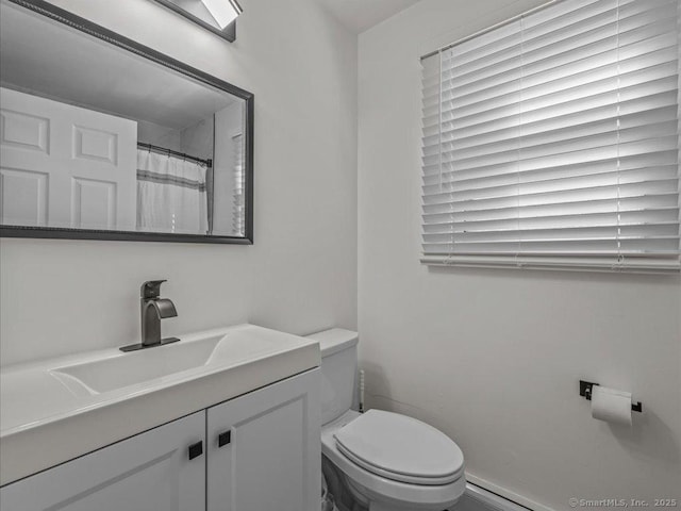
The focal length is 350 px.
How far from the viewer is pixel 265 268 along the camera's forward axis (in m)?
1.48

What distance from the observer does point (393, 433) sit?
1382 millimetres

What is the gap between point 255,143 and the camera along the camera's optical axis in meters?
1.45

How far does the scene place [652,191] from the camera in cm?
117

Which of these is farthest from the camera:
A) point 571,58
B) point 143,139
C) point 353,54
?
point 353,54

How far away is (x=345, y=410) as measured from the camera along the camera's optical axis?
1.61 metres

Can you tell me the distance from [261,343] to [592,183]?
4.32 ft

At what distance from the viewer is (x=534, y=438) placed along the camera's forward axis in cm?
142

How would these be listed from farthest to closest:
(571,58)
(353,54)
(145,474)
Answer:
(353,54)
(571,58)
(145,474)

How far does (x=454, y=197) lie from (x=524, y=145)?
35 cm

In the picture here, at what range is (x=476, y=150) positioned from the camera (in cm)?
156

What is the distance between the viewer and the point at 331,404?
1517 millimetres

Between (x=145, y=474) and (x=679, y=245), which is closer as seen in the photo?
(x=145, y=474)

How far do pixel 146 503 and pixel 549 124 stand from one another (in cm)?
173

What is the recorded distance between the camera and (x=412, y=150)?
5.82ft

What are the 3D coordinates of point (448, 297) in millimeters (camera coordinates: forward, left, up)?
(1657, -516, -201)

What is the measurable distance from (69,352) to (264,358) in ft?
1.82

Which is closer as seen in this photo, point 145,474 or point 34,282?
point 145,474

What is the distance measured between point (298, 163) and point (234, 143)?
0.35m

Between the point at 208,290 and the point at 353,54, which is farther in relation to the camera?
the point at 353,54

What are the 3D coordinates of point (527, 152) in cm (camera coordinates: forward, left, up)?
(142, -76, 42)

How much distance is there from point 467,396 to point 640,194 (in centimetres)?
105

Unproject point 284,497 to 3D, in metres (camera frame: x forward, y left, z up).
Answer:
(1.01, 0.16, -0.70)
